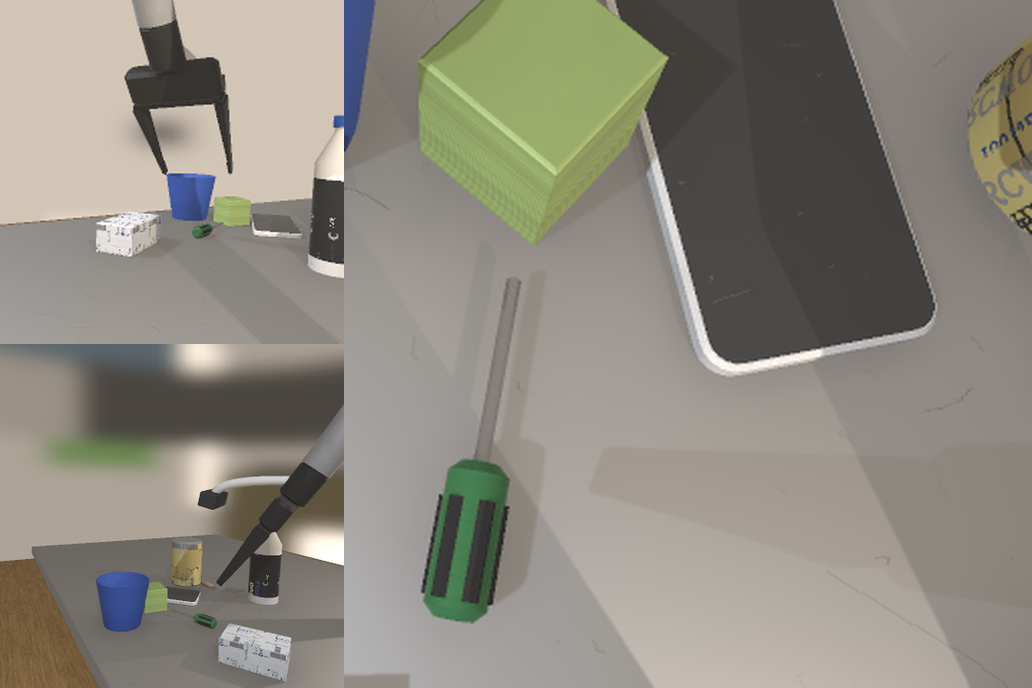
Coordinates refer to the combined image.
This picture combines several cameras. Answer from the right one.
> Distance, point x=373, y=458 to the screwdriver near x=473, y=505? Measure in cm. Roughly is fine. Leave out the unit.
3
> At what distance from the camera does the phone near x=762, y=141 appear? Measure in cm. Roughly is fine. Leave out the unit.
25
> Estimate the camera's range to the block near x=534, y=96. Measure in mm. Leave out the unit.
186
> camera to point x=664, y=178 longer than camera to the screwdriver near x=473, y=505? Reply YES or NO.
YES
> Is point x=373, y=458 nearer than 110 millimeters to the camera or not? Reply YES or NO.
NO
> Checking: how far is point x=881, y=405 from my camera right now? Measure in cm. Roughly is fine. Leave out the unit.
24
